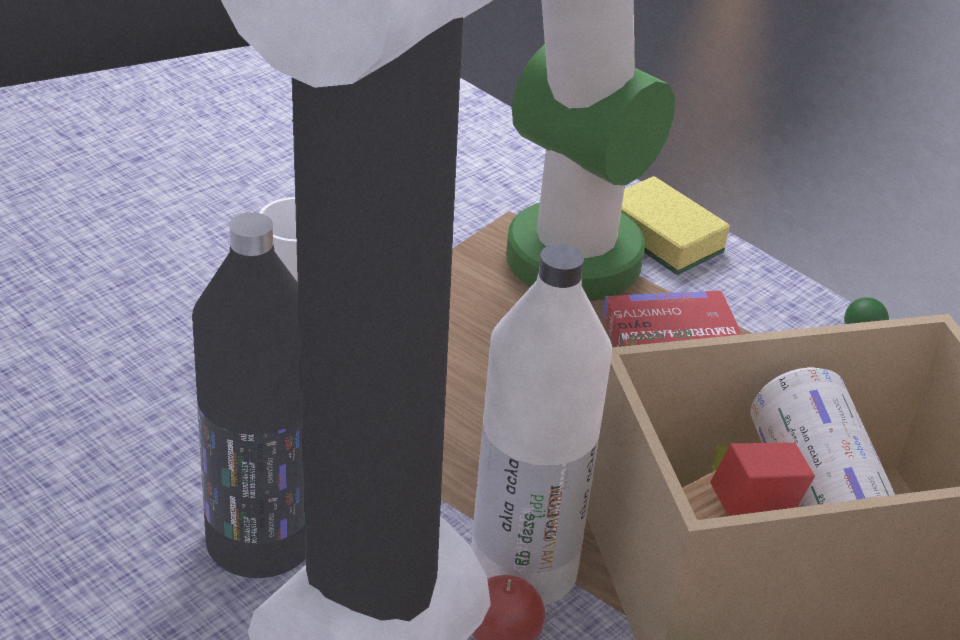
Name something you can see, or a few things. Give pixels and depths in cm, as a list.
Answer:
- block [761, 477]: 111.7 cm

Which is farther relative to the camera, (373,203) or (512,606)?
(512,606)

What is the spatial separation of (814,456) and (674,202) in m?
0.517

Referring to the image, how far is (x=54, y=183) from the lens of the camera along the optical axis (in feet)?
5.363

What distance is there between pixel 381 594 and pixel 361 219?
271 mm

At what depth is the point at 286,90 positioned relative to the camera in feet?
5.970

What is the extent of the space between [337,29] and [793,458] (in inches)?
23.53

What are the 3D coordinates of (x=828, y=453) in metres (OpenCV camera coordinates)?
(0.262, 0.100, 1.157)

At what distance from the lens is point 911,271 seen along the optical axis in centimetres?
278.8

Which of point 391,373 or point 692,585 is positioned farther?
point 692,585

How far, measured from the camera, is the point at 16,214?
5.203 feet

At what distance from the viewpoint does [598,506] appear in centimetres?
126.2

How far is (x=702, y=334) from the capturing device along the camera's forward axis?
1465mm

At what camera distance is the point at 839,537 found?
1099 millimetres

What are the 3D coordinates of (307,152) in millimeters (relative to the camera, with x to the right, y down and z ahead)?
(-85, -83, 758)

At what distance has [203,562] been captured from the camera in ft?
4.035

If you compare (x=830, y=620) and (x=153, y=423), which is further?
(x=153, y=423)

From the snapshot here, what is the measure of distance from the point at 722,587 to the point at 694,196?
6.216 feet
